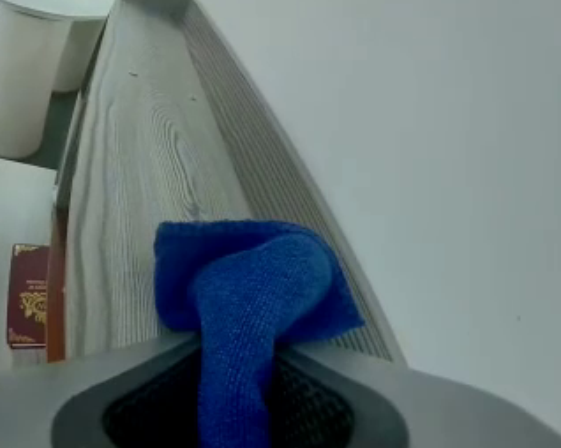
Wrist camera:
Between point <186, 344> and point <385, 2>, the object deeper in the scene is point <385, 2>.
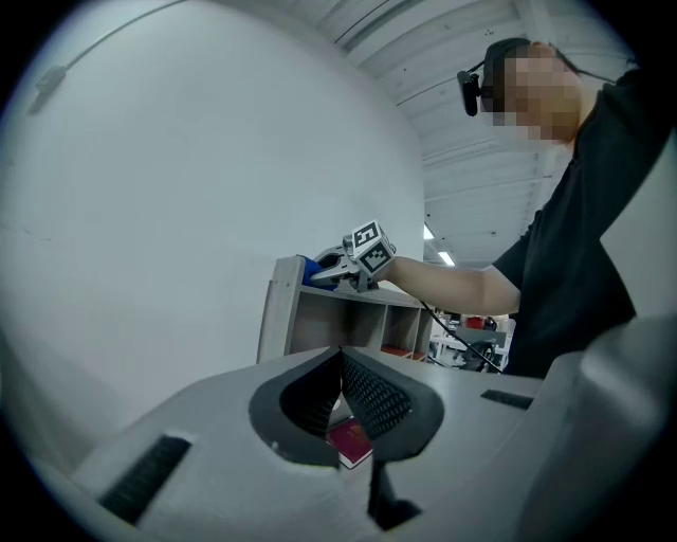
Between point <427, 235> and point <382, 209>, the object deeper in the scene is point <427, 235>.
